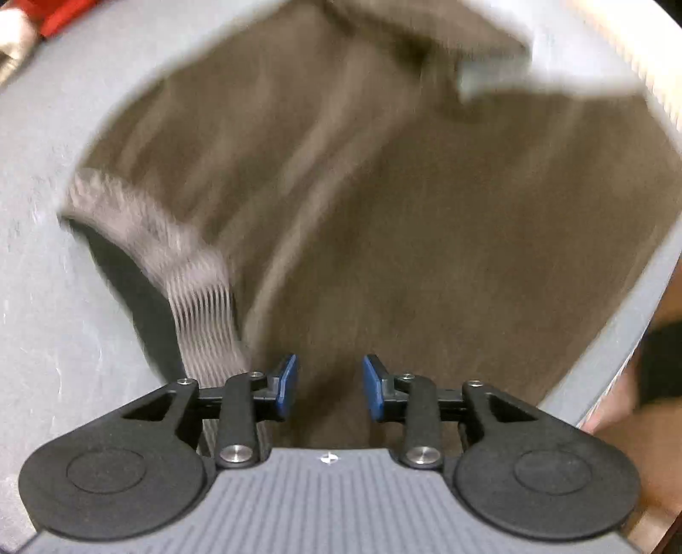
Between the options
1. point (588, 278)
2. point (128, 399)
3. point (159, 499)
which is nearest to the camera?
point (159, 499)

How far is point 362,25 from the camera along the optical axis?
26.6 centimetres

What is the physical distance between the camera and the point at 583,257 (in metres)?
0.224

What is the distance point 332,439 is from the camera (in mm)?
187

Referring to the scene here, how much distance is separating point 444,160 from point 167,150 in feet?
0.729

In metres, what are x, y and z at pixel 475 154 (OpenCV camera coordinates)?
(0.120, -0.114, 0.235)

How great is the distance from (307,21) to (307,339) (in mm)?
344

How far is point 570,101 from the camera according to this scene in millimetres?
278

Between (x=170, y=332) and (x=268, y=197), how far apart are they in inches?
4.53

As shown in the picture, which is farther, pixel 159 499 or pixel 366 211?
pixel 366 211

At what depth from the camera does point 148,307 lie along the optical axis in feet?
0.653

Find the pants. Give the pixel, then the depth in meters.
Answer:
(383, 204), 0.215 meters

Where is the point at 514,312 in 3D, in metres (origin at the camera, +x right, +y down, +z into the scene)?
(0.132, 0.018, 0.206)

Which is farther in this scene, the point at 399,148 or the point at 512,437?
the point at 399,148

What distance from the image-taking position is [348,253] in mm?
204

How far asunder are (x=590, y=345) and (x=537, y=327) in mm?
68

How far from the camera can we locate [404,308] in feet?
0.657

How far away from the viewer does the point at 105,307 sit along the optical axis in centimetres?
19.8
